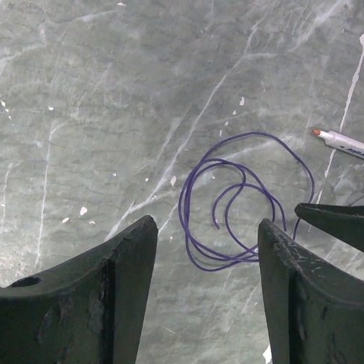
Is the white marker at (x=358, y=149) positioned less than 20 in from the arm's fingertips? Reply YES or NO.
Answer: YES
